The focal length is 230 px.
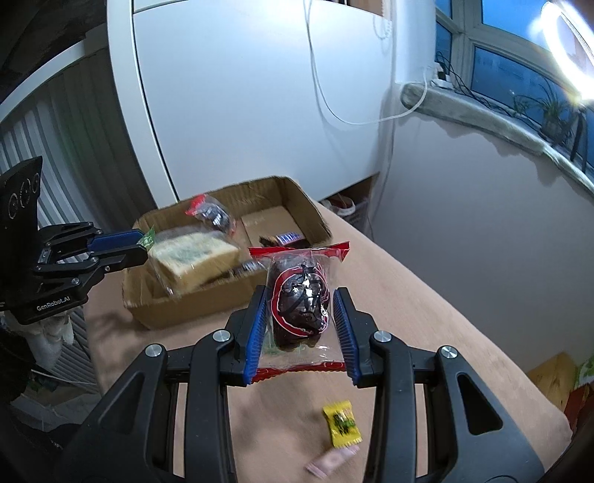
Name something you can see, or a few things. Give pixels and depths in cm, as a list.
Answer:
- box [297,201]: 33.6 cm
- dark snack [301,297]: 9.4 cm
- chocolate bar [286,238]: 28.2 cm
- red-tied bag [208,216]: 29.8 cm

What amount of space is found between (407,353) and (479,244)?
665 millimetres

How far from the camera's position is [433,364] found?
0.205 feet

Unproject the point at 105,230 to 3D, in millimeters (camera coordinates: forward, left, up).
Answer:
(403, 458, 11)

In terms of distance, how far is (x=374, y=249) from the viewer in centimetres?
31.6

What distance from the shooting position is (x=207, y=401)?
0.047m

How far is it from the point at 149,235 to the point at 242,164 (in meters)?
0.287

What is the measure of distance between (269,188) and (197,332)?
24.1 cm

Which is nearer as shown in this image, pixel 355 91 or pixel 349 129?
pixel 355 91

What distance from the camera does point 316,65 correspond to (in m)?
0.375

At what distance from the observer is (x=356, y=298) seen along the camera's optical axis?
263 millimetres

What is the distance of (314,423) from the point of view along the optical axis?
162 millimetres

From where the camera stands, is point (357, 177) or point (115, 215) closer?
point (115, 215)

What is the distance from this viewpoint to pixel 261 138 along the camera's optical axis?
0.414 m

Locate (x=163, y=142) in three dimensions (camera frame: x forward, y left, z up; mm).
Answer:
(301, 216, 149)

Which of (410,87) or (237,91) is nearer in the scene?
(237,91)

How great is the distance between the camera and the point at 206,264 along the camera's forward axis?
0.244 meters

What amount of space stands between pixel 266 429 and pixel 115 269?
0.195 metres
